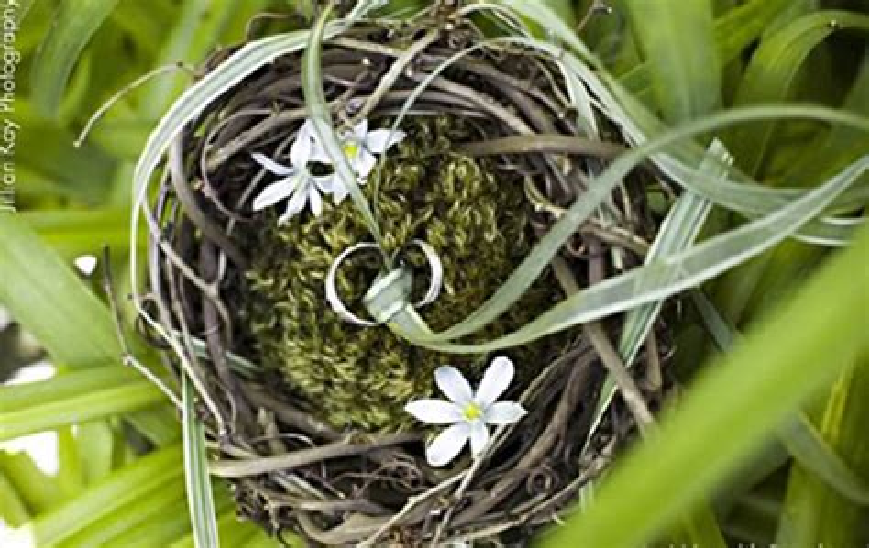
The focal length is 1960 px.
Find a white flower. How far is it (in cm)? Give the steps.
Position in the image: (466, 409)
Endpoints: (426, 448), (512, 371)
Size in pixels = √((512 − 426)² + (448 − 371)²) = 115 px
Actual size ≈ 2.8 cm
Distance from the camera = focal length × actual size / size in pixels = 1960 × 2.8 / 115 = 47.7 cm
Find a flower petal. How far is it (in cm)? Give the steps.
Position in the image: (435, 411)
Endpoints: (406, 407), (462, 418)
Size in pixels = √((462 − 406)² + (418 − 407)²) = 57 px
Actual size ≈ 1.4 cm
Distance from the camera = focal length × actual size / size in pixels = 1960 × 1.4 / 57 = 48.1 cm
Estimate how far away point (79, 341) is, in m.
0.521
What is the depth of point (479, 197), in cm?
47.5
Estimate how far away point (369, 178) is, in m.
0.481
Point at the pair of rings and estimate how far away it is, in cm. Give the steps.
Position in the image: (385, 284)
Endpoints: (327, 299), (442, 272)
Size in pixels = √((442 − 327)² + (299 − 272)²) = 118 px
Actual size ≈ 2.8 cm
Distance from the camera = focal length × actual size / size in pixels = 1960 × 2.8 / 118 = 46.5 cm
